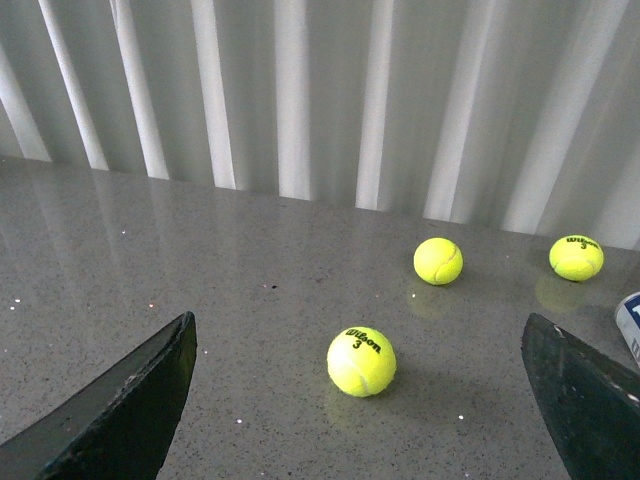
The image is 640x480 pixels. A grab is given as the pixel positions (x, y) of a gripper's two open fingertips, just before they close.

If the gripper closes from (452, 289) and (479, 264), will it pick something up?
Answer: No

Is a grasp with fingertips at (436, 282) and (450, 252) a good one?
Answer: Yes

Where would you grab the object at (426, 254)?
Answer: [[410, 254], [465, 273]]

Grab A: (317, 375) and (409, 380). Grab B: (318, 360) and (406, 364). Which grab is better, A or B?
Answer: B

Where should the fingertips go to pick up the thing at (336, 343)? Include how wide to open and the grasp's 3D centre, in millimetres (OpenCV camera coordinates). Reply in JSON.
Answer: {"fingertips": [[317, 355], [407, 371]], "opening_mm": 88, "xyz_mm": [41, 114, 388]}

